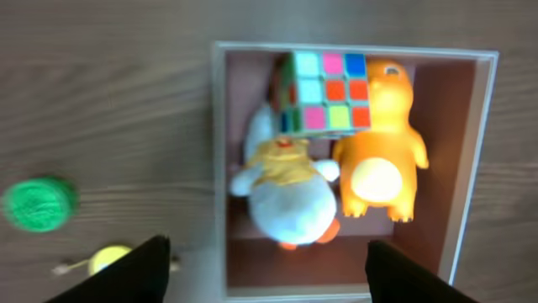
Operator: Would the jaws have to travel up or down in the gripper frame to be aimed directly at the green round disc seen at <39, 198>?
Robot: down
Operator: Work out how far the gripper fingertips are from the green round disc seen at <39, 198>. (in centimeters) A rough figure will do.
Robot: 27
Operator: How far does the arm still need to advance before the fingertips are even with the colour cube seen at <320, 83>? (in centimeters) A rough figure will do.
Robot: 13
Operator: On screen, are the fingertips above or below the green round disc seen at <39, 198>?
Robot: below
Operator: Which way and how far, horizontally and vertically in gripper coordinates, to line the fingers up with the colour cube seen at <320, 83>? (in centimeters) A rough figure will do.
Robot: right: 4; up: 3
